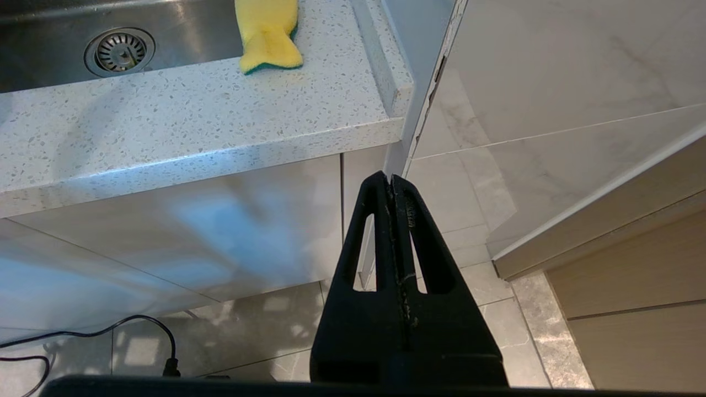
(1) From the camera's viewpoint, is pixel 637,336 closer in than the yellow sponge @ 268,33?
Solution: Nope
(2) If I'm looking through this camera, how far away is pixel 187,146 (m)? No need to be exact. Number only.
Solution: 0.28
(3) Compute the norm of the vector from pixel 407,111 to the yellow sponge @ 268,33. [m] No need to be exact. Number only.
Solution: 0.15
(4) Give me the range from the camera to pixel 407,111. [m] No need to be exact. Number only.
Solution: 0.30
